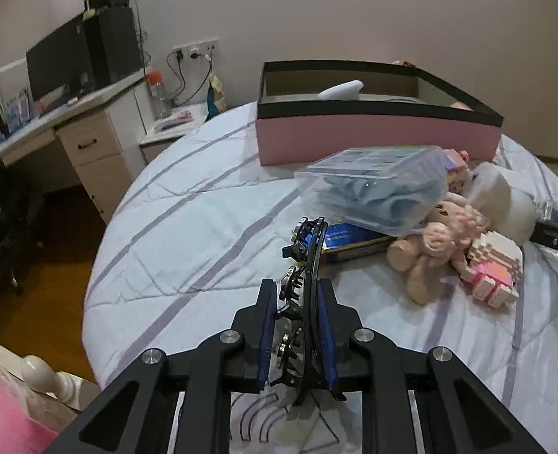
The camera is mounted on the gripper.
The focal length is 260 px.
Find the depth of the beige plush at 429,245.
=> About 0.108 meters.
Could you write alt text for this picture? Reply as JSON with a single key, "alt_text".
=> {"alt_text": "A black gripper reaches toward a dark hair clip on a round table with a striped cloth, with a pile of small items and an open box behind it."}
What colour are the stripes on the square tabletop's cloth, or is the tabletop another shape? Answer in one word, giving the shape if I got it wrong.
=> Round
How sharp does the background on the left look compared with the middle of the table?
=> The background on the left looks softer and less sharp than the middle of the table.
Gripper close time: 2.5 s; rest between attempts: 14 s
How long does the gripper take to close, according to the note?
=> The gripper takes 2.5 seconds to close.
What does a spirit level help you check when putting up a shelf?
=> Whether it's level
